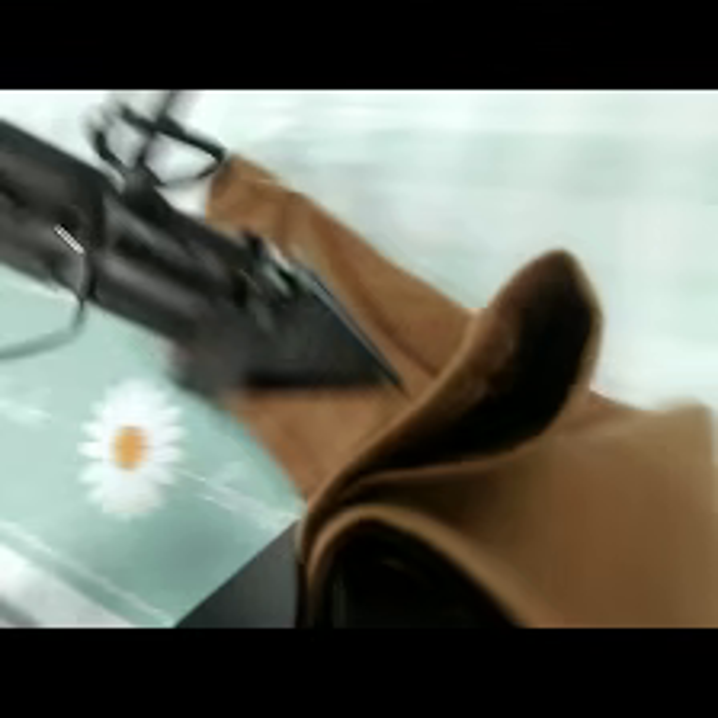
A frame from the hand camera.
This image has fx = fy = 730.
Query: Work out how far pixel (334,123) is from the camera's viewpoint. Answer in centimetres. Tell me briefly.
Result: Close to 54.6 centimetres.
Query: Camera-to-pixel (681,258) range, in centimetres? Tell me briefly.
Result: 40.6 centimetres from the camera.
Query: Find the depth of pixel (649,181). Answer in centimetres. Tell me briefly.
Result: I'd estimate 42.1 centimetres.
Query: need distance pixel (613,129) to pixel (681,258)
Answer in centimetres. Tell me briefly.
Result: Estimated: 9.0 centimetres.
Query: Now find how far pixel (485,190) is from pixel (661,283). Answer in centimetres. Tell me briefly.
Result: Looks like 12.7 centimetres.
